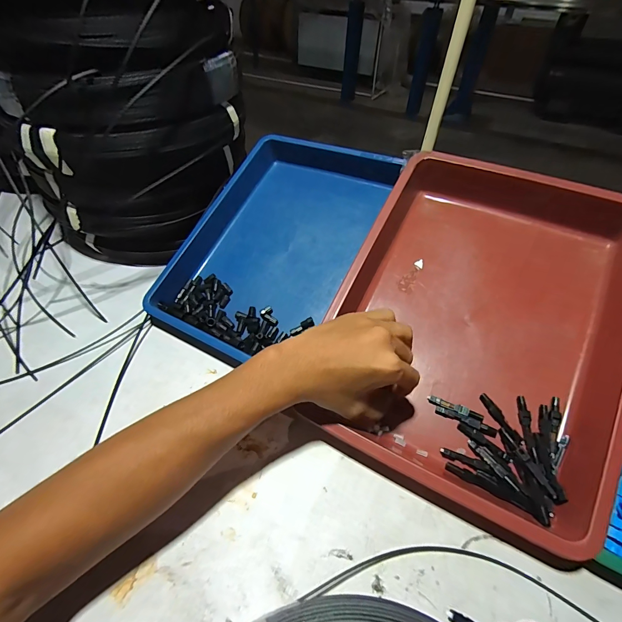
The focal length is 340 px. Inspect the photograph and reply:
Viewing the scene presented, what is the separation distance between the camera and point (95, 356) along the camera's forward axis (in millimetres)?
393

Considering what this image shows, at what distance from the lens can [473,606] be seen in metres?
0.252

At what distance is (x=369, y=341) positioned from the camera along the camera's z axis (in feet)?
0.915

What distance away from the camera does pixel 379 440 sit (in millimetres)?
335

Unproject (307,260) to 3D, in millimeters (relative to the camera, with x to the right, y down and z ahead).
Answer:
(-5, -66, 440)

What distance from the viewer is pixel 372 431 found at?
1.108 ft

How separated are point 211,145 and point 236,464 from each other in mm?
392

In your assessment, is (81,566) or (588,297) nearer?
(81,566)

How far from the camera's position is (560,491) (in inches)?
11.22

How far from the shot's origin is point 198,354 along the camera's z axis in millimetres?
403

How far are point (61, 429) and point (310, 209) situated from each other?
0.381 metres

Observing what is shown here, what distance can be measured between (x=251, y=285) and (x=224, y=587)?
0.991 ft

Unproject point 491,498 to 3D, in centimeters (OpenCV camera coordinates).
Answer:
(15.9, 16.6, 29.8)

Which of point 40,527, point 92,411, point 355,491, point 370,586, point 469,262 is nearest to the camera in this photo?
point 40,527

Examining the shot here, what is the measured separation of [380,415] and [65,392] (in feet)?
1.086

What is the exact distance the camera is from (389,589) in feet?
0.841

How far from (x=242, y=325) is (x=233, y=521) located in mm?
208

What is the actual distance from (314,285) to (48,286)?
380 millimetres

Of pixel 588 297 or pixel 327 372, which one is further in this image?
pixel 588 297

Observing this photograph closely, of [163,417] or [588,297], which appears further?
[588,297]

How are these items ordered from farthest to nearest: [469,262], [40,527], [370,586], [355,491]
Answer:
[469,262]
[355,491]
[370,586]
[40,527]

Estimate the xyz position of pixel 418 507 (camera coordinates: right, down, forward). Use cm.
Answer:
(9.4, 17.2, 29.6)

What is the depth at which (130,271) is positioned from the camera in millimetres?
506
